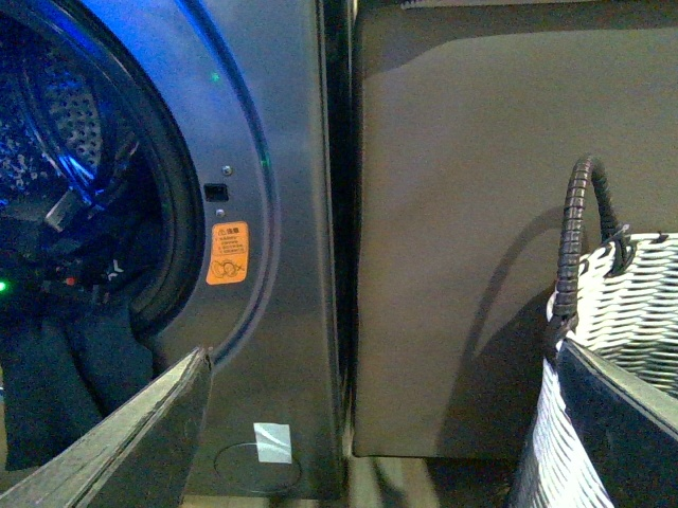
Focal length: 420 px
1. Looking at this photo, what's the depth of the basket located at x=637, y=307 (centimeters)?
32.7
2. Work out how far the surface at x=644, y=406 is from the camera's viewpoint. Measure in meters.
0.074
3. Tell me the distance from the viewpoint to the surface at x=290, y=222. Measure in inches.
12.5
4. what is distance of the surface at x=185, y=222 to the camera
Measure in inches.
13.2
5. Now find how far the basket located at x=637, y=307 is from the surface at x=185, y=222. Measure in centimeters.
36.2
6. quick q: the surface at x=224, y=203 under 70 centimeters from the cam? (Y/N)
Y
